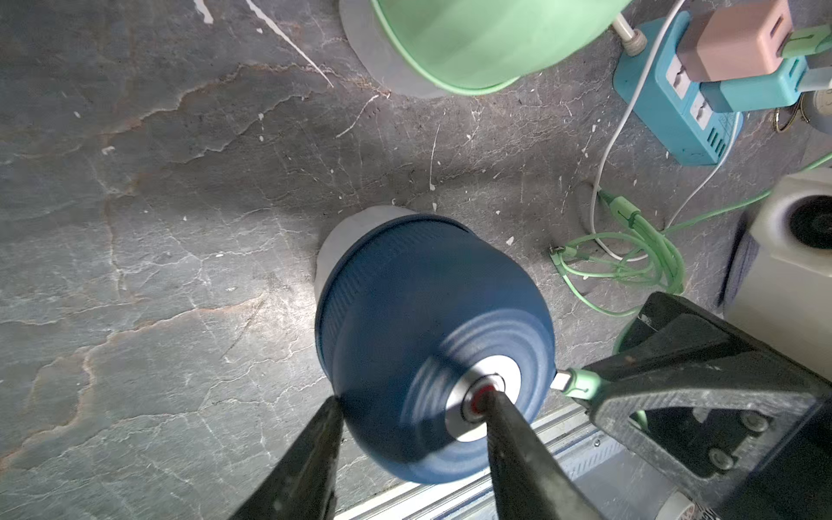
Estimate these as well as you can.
the white lead seen at (x=631, y=37) lateral offset relative to the gripper	Right: 0.16 m.
end effector approach distance the white lead seen at (x=631, y=37)	0.20 m.
